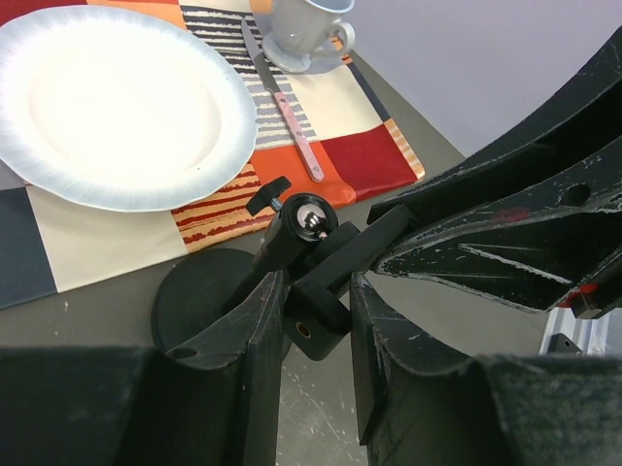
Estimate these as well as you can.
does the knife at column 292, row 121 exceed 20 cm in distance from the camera yes
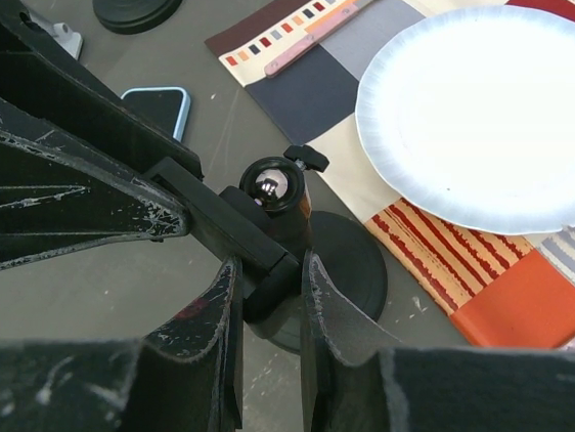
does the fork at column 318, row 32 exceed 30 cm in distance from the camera yes
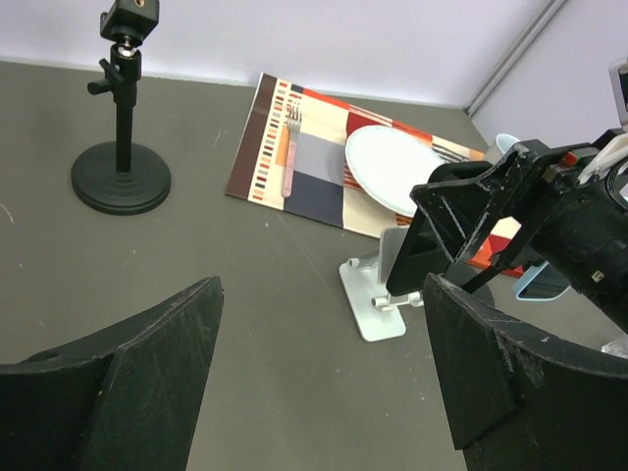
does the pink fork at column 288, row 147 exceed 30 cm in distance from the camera yes
